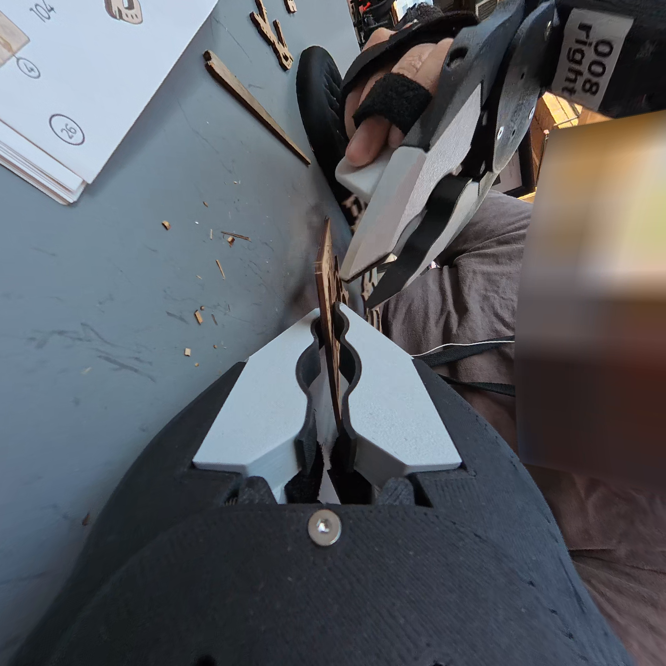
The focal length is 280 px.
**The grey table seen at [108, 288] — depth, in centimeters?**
around 7.4cm

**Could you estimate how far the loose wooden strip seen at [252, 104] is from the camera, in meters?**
around 0.147m

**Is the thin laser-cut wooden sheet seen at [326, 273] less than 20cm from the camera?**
yes

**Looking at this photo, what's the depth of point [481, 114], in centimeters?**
around 13.8cm

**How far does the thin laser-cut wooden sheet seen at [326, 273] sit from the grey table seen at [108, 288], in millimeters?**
around 70mm

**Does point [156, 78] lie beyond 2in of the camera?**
yes

